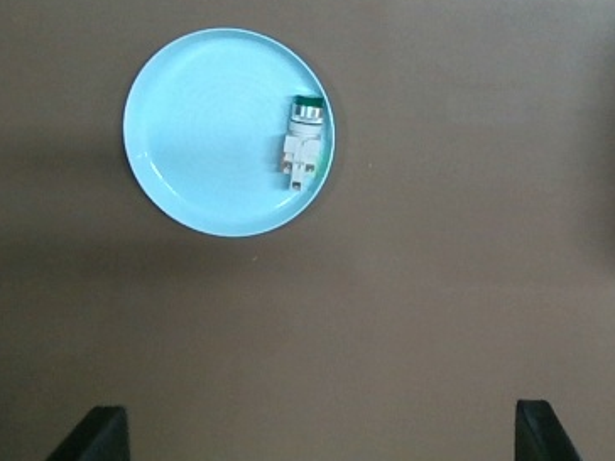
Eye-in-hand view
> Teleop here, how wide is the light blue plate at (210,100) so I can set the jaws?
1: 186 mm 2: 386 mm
1
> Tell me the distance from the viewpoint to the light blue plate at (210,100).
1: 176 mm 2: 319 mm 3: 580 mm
3
